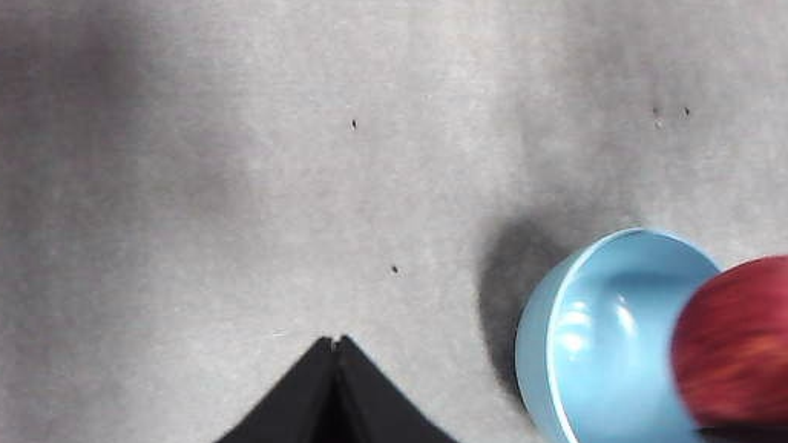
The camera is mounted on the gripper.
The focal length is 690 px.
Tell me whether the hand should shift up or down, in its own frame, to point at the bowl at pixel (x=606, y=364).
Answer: Go down.
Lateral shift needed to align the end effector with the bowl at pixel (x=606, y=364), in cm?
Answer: About 13.9 cm right, I think.
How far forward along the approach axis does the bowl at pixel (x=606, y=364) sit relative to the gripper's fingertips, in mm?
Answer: Around 206 mm to go.
